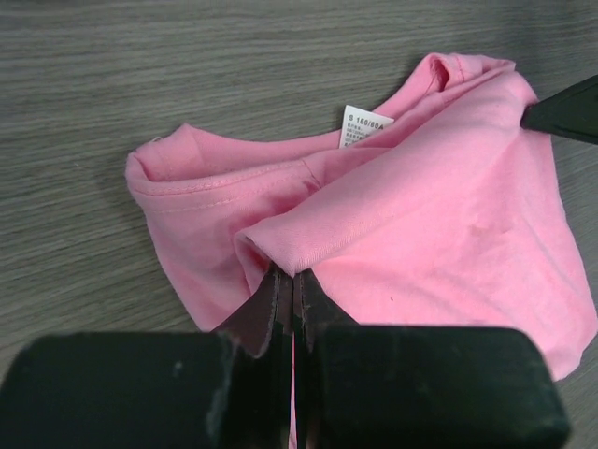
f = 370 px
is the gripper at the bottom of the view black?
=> yes, the gripper at the bottom is black.
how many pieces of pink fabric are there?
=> there's one piece of pink fabric.
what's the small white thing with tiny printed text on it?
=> a clothing tag
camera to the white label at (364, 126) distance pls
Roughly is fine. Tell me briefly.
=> Roughly 20 cm from the viewpoint.
